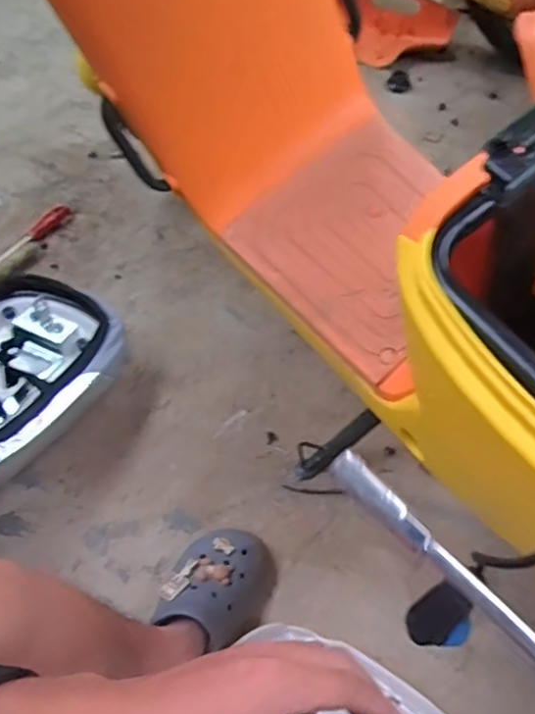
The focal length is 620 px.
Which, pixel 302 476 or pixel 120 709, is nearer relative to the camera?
pixel 120 709

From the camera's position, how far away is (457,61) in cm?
151.1

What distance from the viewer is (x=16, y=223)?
45.80 inches

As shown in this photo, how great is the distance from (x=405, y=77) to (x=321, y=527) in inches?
43.12

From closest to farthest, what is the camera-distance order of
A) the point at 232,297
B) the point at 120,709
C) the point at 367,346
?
1. the point at 120,709
2. the point at 367,346
3. the point at 232,297

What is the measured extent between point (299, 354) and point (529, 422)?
69.2cm

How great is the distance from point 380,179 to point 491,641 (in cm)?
59.1

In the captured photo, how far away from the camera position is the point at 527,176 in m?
0.402

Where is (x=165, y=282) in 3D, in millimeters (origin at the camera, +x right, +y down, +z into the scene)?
(-175, -122, 1101)

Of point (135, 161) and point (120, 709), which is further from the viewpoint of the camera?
point (135, 161)

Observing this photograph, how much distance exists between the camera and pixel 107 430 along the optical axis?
2.973 ft

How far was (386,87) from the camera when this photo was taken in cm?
146.1

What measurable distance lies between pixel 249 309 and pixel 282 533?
0.404 metres

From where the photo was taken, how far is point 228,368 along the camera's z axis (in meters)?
0.994

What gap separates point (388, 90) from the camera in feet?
4.769

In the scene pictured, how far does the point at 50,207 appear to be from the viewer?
113.9 centimetres

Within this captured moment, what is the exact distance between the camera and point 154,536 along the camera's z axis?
0.813 m

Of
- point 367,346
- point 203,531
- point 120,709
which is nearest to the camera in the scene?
point 120,709

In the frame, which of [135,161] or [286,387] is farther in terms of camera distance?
[286,387]

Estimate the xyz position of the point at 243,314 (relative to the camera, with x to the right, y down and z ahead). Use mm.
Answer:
(-40, -68, 1066)

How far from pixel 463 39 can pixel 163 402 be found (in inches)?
44.99

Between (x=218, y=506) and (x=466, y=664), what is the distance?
1.228ft

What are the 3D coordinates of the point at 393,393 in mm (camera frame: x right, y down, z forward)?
(142, 43, 695)
